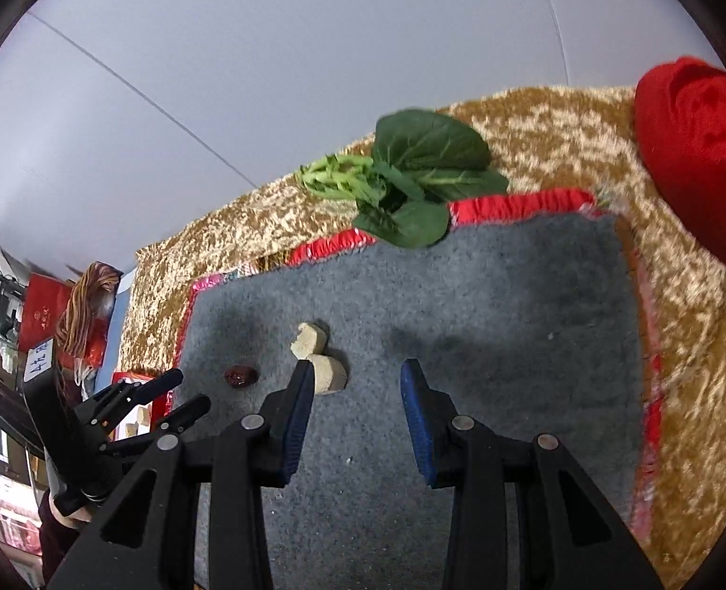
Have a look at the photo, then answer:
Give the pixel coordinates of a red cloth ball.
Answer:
[688,149]

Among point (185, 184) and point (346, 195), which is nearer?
point (346, 195)

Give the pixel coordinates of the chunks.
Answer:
(310, 338)

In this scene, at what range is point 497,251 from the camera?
0.144 m

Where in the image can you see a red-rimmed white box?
(139, 411)

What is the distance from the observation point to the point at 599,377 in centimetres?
9.9

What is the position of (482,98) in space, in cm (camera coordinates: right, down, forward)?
(10.8, -17.5, 20.0)

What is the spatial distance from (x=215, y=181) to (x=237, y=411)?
0.287 meters

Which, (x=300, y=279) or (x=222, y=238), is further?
(x=222, y=238)

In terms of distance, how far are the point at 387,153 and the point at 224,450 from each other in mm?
178

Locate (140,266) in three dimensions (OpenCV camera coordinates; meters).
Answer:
(-0.490, -0.064, 0.502)

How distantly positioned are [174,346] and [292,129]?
0.286 meters

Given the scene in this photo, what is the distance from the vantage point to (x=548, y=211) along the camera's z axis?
132 mm

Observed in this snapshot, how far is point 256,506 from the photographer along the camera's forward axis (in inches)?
1.88

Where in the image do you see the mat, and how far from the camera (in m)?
(523, 315), 0.131 m

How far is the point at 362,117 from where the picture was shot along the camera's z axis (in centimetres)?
24.2

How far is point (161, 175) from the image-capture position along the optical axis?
1.017 ft

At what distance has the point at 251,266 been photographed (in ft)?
0.838

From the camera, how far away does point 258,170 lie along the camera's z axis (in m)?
0.312

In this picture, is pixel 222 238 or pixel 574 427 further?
pixel 222 238

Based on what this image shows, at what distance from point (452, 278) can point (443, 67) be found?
0.608 feet

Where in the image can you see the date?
(240, 376)
